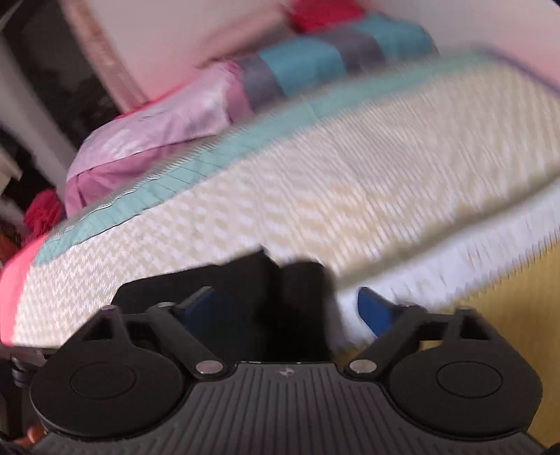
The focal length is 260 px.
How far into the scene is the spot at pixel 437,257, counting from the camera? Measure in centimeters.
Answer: Roughly 19.9 centimeters.
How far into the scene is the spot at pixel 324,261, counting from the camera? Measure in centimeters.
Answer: Roughly 24.8 centimeters.
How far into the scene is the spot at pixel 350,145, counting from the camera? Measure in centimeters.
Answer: Roughly 34.0 centimeters.
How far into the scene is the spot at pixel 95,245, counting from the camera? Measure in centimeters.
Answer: Roughly 46.9 centimeters.
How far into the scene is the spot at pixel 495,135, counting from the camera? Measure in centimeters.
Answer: Roughly 24.6 centimeters.
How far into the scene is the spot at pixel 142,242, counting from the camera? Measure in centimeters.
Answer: Roughly 41.1 centimeters.
